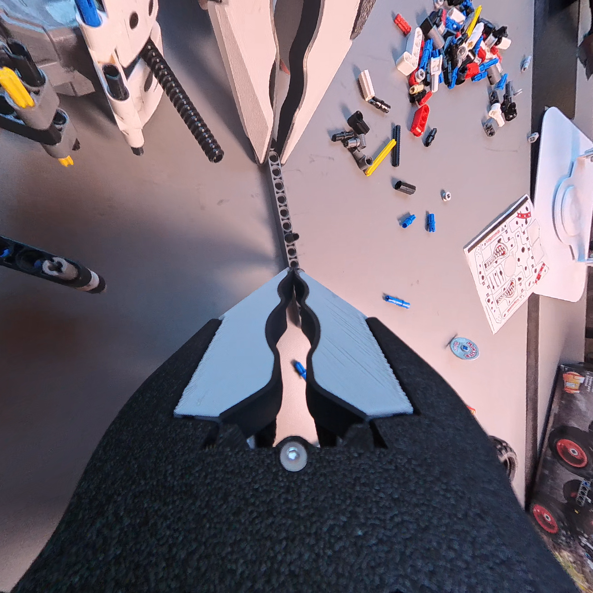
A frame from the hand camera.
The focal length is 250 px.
Q: Need depth of the sticker sheet at (505,263) from the camera.
(A) 27.2 centimeters
(B) 15.7 centimeters
A: (A) 27.2 centimeters
Q: Tell me which of the spot at pixel (502,306) and the short black pin at (291,237) is more distant from the lens.
(A) the spot at pixel (502,306)
(B) the short black pin at (291,237)
A: (A) the spot at pixel (502,306)
Q: Determine the distance from the short black pin at (291,237) to the spot at pixel (382,264).
(A) 18.6 centimeters
(B) 8.8 centimeters
(C) 4.2 centimeters
A: (B) 8.8 centimeters
Q: Can you tell me which is farther away, the spot at pixel (569,477) or the spot at pixel (465,528)?
(A) the spot at pixel (569,477)
(B) the spot at pixel (465,528)
A: (A) the spot at pixel (569,477)
